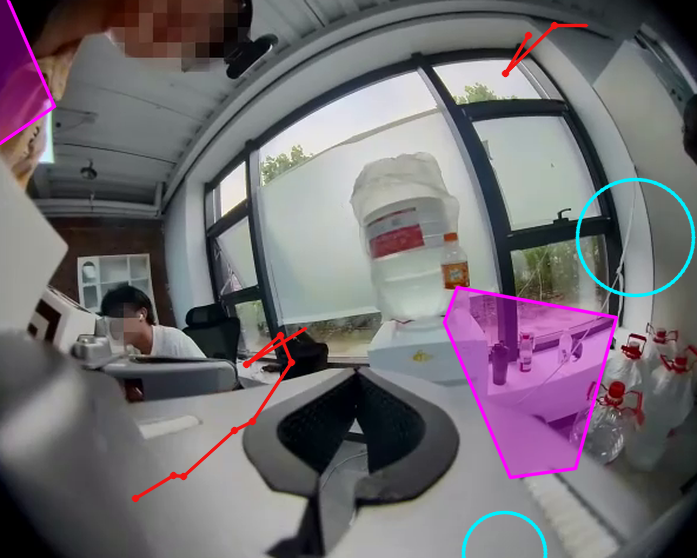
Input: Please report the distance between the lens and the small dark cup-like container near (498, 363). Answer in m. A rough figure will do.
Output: 0.63 meters.
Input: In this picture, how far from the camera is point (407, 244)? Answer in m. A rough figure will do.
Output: 0.40 meters.
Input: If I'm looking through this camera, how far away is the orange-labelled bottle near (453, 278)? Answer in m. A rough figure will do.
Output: 0.34 meters.
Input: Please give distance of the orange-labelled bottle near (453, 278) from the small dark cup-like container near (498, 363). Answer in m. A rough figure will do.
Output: 0.68 meters.
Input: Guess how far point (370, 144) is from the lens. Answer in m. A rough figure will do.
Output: 1.03 meters.
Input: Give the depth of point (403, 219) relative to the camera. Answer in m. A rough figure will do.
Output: 0.40 meters.
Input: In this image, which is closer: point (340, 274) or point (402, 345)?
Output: Point (402, 345).
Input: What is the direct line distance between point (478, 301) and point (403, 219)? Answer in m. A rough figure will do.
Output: 0.84 meters.
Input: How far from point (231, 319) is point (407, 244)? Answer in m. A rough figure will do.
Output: 1.27 meters.
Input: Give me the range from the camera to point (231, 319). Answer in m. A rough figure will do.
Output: 1.13 meters.
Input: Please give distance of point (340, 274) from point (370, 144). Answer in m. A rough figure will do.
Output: 0.92 meters.
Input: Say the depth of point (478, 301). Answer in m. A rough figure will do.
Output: 0.89 meters.
